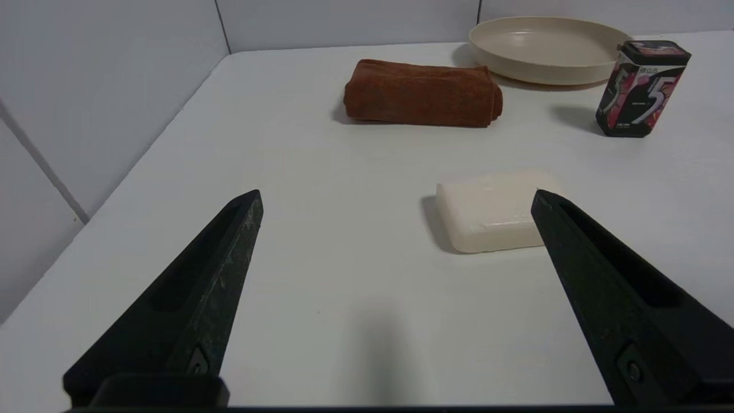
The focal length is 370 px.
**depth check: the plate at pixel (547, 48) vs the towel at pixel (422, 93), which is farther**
plate

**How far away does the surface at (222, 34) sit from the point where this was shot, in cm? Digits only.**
57.0

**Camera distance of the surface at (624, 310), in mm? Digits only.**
77

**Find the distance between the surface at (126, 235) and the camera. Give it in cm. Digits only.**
29.1

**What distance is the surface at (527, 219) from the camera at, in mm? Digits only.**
239

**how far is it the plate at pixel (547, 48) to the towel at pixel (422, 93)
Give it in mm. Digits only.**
276

